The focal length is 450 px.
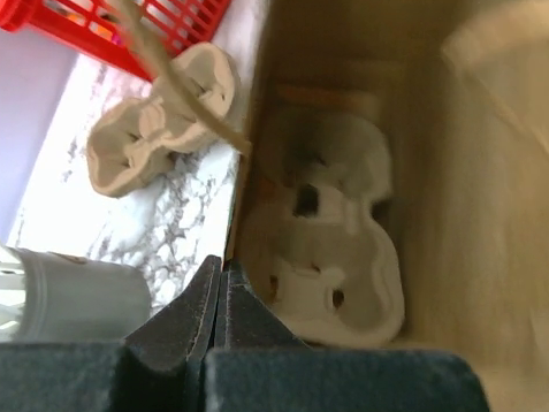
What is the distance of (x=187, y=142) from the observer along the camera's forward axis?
45.9cm

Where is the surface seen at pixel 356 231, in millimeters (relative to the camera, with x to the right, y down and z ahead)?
(58, 19, 326)

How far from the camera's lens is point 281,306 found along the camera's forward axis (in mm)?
307

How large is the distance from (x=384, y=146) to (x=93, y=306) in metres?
0.321

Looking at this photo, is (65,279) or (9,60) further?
(9,60)

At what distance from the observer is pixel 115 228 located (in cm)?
56.9

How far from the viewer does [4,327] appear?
1.250ft

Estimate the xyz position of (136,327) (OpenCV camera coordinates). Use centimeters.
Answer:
(-15.5, 13.6, 49.4)

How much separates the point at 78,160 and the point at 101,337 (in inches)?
11.41

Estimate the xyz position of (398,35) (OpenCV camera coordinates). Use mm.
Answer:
(86, -119, 321)

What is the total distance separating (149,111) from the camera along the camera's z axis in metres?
0.493

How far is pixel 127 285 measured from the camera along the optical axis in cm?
49.7

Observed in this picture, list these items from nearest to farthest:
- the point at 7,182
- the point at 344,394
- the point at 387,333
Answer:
the point at 344,394 → the point at 387,333 → the point at 7,182

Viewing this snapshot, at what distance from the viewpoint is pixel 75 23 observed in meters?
0.397

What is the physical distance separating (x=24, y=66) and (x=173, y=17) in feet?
1.015

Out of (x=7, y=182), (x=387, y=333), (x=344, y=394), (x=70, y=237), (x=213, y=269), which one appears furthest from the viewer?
(x=7, y=182)

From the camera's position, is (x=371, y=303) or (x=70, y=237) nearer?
(x=371, y=303)

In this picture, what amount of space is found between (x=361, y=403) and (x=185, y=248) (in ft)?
1.597

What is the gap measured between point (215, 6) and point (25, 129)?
36.7cm

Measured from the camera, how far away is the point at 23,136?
67.3 cm

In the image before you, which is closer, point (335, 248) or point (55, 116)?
point (335, 248)

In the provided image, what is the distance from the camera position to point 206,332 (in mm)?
86

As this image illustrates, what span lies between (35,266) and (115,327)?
11.4 centimetres
